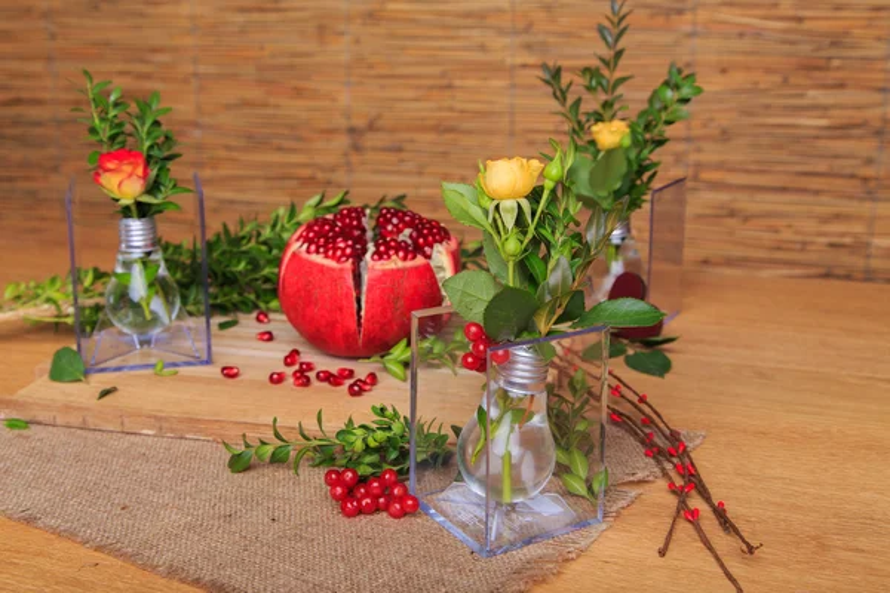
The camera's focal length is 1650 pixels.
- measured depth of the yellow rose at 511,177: 91.7 centimetres
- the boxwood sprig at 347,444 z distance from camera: 104.6 centimetres
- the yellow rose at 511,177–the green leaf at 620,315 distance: 10.5 centimetres
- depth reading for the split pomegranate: 123.5 centimetres
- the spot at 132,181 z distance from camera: 119.3 centimetres
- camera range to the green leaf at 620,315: 94.8 centimetres
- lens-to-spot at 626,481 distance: 105.6 centimetres
